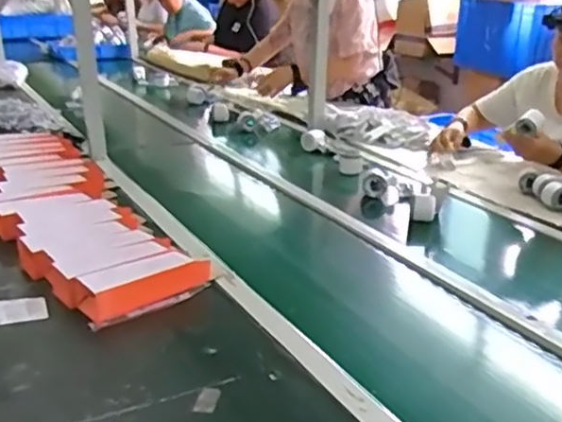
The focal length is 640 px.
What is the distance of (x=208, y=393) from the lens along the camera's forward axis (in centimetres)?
78.0

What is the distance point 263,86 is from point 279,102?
0.08 metres

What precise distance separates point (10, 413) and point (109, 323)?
0.23m

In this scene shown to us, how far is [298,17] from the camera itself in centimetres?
254.3

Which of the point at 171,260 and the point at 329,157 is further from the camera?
the point at 329,157

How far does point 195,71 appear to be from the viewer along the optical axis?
2738 mm

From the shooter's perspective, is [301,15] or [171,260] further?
[301,15]

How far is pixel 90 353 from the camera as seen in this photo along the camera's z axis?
0.87m

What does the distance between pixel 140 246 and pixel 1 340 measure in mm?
270

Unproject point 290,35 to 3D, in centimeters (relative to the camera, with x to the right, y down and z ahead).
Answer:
(3.9, -68.9, 260.7)

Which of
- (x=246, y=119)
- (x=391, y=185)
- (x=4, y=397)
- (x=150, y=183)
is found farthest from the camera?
(x=246, y=119)

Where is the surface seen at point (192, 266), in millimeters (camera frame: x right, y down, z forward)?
(-144, 91, 1031)

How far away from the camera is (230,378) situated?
32.00 inches

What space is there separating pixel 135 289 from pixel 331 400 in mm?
361

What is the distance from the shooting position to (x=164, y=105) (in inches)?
113.47

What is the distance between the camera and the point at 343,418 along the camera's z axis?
2.437 ft

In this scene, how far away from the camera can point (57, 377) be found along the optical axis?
810mm

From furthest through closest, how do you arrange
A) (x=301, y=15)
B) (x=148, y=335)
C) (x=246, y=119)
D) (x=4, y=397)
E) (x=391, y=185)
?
1. (x=301, y=15)
2. (x=246, y=119)
3. (x=391, y=185)
4. (x=148, y=335)
5. (x=4, y=397)

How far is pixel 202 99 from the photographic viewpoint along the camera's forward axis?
2551 mm

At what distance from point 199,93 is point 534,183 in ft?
4.70

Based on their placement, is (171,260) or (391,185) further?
(391,185)

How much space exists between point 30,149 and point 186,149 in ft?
1.81

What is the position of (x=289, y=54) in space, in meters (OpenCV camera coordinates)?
(0.036, -0.632, 2.673)
